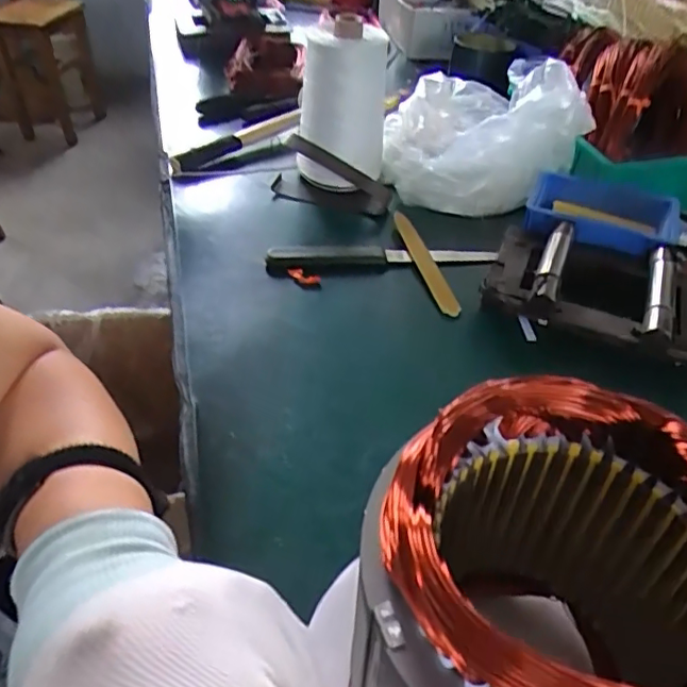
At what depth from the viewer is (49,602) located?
20.4cm

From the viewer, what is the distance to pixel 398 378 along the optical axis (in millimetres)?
514

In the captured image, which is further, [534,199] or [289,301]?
[534,199]

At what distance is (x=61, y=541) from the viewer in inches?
9.45

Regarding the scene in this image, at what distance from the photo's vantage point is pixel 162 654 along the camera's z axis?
0.162 meters

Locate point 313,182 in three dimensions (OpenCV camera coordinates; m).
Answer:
(-0.037, -0.199, 0.745)

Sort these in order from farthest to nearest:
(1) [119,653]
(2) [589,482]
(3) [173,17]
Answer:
(3) [173,17], (2) [589,482], (1) [119,653]

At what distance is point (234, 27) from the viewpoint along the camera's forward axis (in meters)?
1.116

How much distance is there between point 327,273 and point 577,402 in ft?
1.261

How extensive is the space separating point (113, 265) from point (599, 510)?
6.520 ft

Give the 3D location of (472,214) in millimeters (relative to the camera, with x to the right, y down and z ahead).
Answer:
(155, -155, 724)

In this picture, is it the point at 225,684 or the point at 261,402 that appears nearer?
the point at 225,684

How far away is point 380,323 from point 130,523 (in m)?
0.347

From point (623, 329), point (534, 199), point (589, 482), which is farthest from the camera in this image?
point (534, 199)

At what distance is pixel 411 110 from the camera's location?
0.802m

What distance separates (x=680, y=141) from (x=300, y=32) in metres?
0.716

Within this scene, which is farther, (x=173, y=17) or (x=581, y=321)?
(x=173, y=17)

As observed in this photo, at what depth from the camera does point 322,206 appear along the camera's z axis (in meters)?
0.737

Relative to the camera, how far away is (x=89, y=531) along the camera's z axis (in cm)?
24.4

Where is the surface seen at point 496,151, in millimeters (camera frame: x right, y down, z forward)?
(178, -224, 704)

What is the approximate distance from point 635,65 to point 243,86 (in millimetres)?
554

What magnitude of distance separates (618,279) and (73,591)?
1.743 ft

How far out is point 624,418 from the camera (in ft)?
0.836
